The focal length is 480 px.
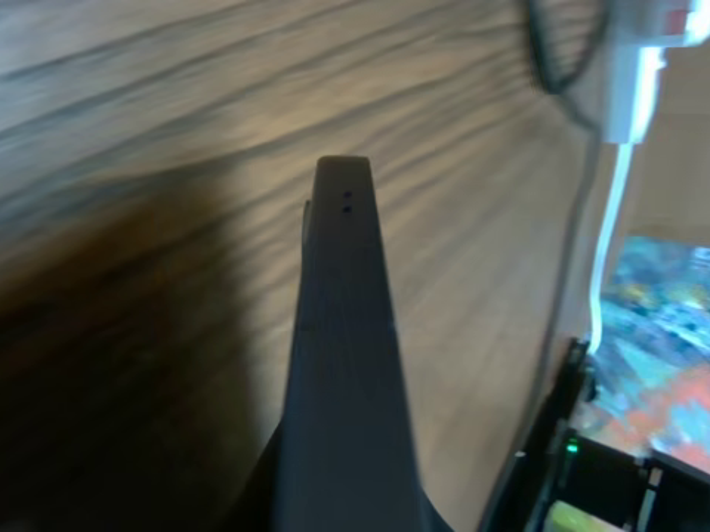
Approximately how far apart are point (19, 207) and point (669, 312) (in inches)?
41.47

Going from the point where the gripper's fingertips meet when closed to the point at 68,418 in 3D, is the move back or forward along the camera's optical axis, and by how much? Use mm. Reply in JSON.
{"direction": "back", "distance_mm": 18}

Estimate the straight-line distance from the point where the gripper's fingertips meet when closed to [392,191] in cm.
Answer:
7.8

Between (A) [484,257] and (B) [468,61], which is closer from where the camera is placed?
(B) [468,61]

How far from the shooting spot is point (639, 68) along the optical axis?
359mm

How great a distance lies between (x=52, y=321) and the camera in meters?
0.072

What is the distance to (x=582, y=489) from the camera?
15.79 inches

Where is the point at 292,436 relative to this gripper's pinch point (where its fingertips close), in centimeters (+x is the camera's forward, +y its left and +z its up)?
(-4.4, 0.3, 1.6)

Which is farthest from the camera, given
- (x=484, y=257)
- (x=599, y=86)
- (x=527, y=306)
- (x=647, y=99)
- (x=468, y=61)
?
(x=647, y=99)

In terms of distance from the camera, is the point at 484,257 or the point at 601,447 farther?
the point at 601,447

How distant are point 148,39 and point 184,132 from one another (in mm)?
15

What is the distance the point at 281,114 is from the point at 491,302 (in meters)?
0.186

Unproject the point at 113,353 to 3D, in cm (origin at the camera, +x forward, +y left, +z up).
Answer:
(8.2, 4.2, -1.5)

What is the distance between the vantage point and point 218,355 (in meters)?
0.102

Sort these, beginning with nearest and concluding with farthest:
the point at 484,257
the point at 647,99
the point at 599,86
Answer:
the point at 484,257 → the point at 599,86 → the point at 647,99

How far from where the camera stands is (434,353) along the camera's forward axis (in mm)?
205

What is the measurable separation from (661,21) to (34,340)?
0.384m

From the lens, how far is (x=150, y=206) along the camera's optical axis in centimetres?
8.1

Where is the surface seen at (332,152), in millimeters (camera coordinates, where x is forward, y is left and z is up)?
(119, 6, 28)

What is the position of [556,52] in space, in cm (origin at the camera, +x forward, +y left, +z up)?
(25.2, -10.5, 11.1)

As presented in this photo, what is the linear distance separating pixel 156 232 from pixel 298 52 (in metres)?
0.049

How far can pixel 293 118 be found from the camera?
105 millimetres

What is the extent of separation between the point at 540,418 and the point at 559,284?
0.445ft

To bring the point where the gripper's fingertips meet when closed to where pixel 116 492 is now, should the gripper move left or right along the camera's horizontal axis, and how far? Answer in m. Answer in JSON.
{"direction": "left", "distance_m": 0.041}

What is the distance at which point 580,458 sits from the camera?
1.357 feet

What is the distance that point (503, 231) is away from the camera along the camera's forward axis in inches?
9.72

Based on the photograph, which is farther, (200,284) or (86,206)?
(200,284)
